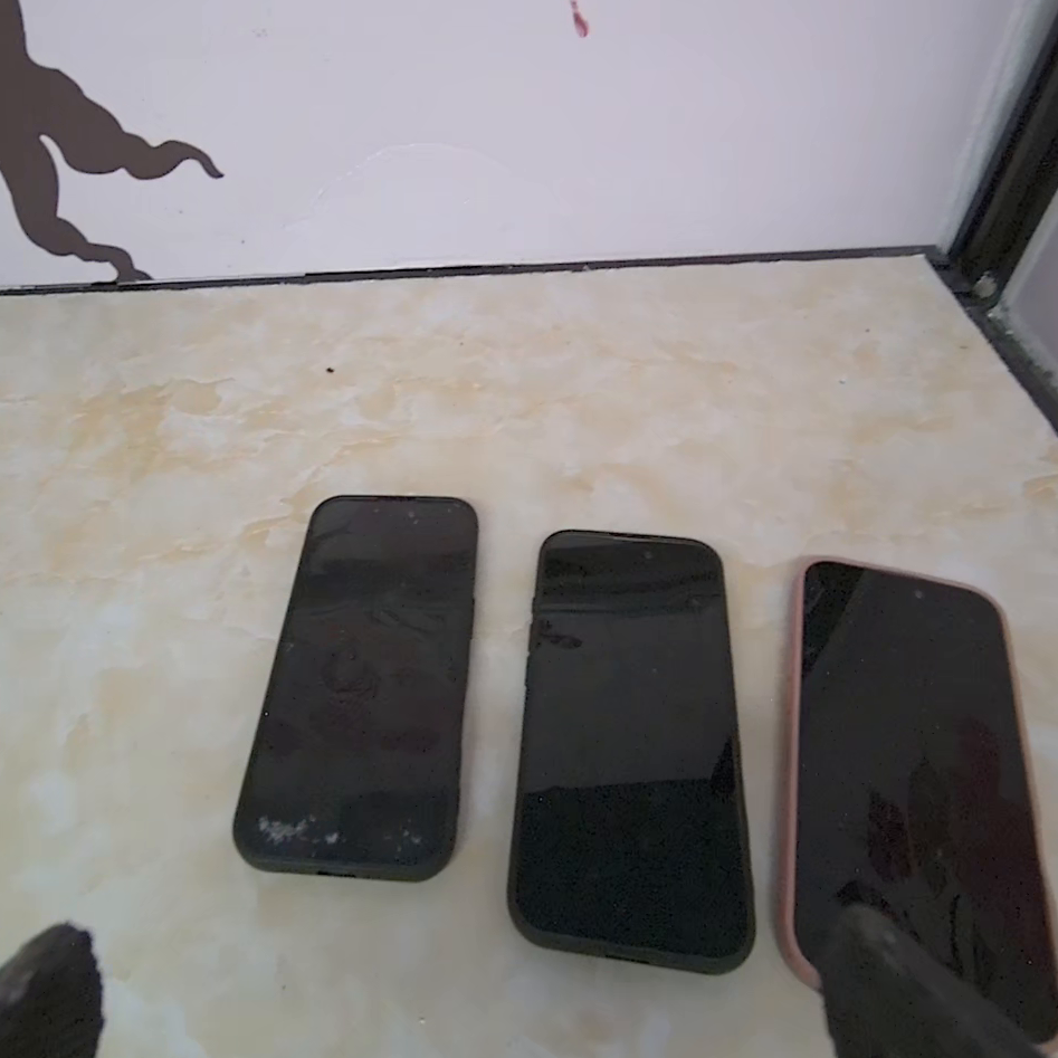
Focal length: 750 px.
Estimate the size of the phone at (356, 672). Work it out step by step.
Physical span ≈ 14.8 cm
Endpoints: (341, 874), (370, 496)
Span in the image = sqrt((370 - 341)^2 + (874 - 496)^2) = 379 px
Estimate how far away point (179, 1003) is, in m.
0.224
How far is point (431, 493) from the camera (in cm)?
35.2
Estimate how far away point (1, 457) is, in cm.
38.0
